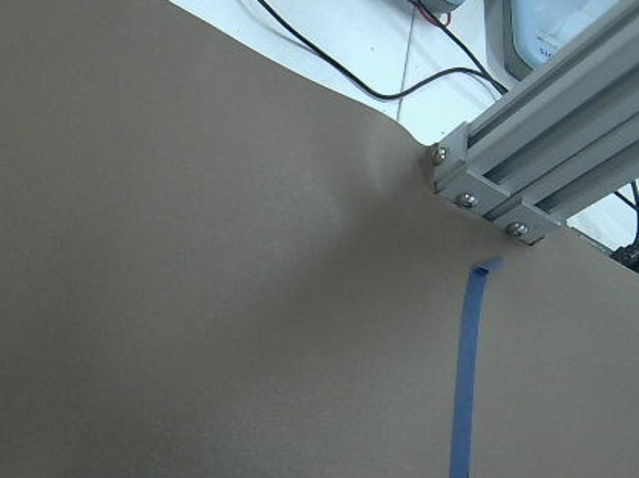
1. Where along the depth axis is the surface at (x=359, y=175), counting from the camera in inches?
13.3 in
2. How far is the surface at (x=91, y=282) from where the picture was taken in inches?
9.5 in
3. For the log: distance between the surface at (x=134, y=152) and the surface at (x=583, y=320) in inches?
9.5 in
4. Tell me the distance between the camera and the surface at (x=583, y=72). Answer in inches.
11.7 in
